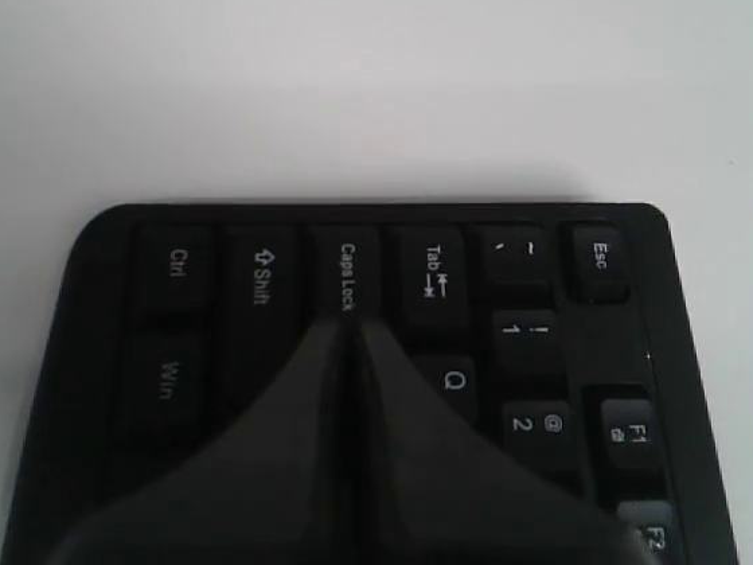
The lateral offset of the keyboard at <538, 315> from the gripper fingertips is 0.042 meters to the right.
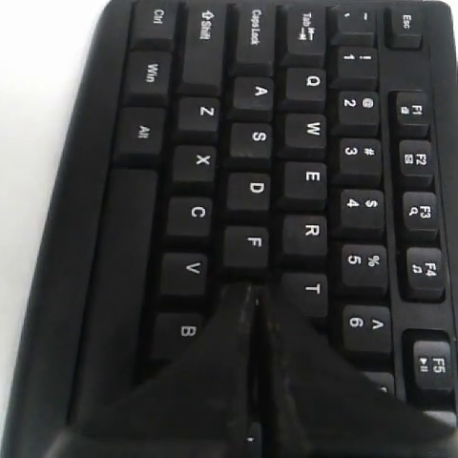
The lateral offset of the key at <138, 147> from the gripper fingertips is 0.040 meters to the left.
